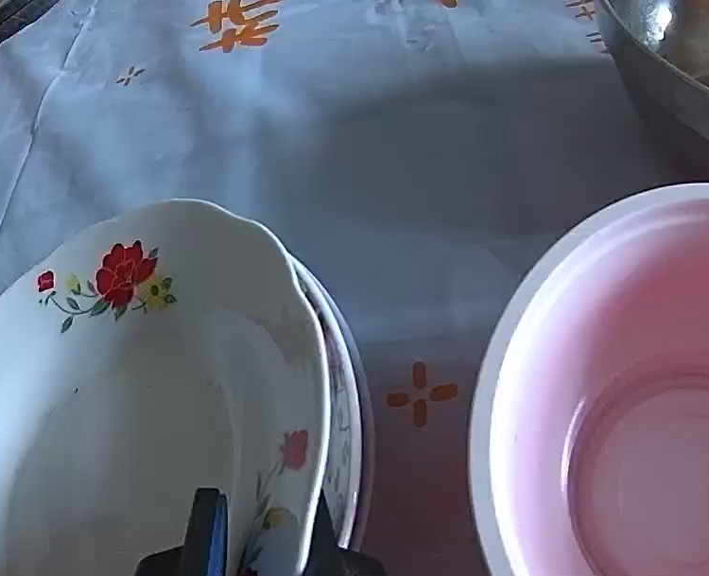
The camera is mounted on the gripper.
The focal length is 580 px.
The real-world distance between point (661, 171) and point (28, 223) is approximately 30.4 cm.
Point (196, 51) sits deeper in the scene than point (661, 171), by 12.8 cm.
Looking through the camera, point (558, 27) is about 23.5 cm away.
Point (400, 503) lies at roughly 15.3 cm from the camera.
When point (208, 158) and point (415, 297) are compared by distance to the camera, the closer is point (415, 297).
